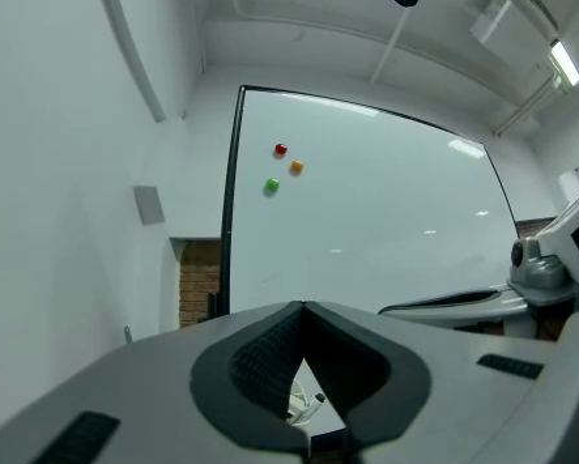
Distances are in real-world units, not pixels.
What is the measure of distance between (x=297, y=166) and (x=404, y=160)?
346 millimetres

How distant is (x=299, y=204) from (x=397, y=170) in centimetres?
31.7

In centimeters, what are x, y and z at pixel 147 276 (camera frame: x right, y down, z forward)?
(-73.3, 24.3, 90.7)

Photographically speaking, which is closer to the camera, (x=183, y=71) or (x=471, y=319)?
(x=471, y=319)

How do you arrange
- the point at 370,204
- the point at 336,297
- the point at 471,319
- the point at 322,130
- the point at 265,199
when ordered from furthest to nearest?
1. the point at 322,130
2. the point at 370,204
3. the point at 265,199
4. the point at 336,297
5. the point at 471,319

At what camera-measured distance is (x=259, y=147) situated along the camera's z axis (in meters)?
0.442

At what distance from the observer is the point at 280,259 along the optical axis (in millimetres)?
384

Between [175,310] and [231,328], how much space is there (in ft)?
4.006

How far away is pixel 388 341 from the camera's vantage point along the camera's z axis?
0.058 metres

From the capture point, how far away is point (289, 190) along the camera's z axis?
1.395 feet

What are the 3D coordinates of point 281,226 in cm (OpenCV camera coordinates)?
(-1.6, -1.0, 40.1)

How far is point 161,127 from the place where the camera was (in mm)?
1006

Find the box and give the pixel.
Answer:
(303, 403)

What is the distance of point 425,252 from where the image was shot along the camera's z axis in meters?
0.441

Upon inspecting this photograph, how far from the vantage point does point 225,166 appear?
1.166 meters

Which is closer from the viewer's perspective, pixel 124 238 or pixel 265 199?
pixel 265 199

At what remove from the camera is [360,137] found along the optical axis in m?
0.507

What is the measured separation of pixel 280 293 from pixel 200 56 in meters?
1.982
